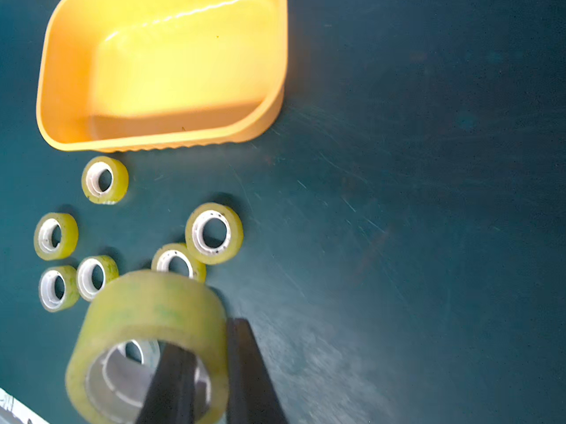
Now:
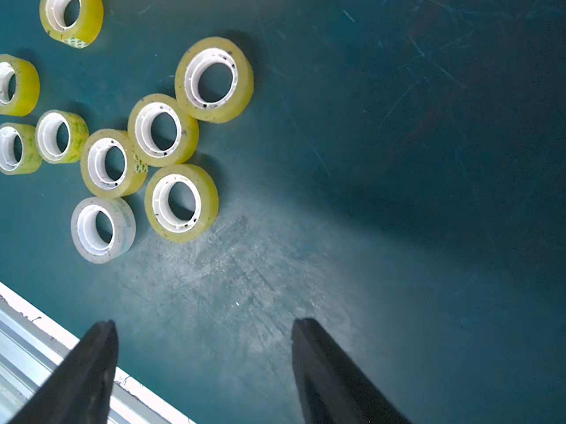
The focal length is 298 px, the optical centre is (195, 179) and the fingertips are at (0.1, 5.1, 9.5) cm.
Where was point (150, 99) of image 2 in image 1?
[167, 247]
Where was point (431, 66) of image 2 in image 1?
[361, 218]
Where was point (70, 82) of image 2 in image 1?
[103, 231]
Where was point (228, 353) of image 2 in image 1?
out of view
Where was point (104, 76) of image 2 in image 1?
[130, 226]
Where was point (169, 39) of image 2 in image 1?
[178, 198]
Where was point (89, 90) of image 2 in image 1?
[118, 237]
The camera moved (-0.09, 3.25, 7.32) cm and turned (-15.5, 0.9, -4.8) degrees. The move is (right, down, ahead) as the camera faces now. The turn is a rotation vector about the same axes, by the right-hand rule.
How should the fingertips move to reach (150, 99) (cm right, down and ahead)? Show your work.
Same point in image 1: (167, 247)
Lens distortion: small, but non-square pixels can throw off triangulation
Depth by eye ≈ 20.5 cm
Right of the camera ≈ -3.1 cm
Down from the camera ≈ -5.2 cm
Offset = (right, down, depth) − fingertips = (-3.1, -5.2, 20.5) − (0.1, 5.1, 9.5) = (-3.2, -10.3, 11.0) cm
Would closing now pinch that exact spot? no
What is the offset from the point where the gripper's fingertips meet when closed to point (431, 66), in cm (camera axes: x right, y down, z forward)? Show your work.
Same point in image 1: (361, 218)
Lens distortion: small, but non-square pixels can throw off triangulation
Depth by eye ≈ 15.8 cm
Right of the camera ≈ 12.6 cm
Down from the camera ≈ -5.6 cm
Offset = (right, down, depth) − fingertips = (12.6, -5.6, 15.8) − (0.1, 5.1, 9.5) = (12.5, -10.7, 6.3) cm
Would closing now pinch that exact spot? no
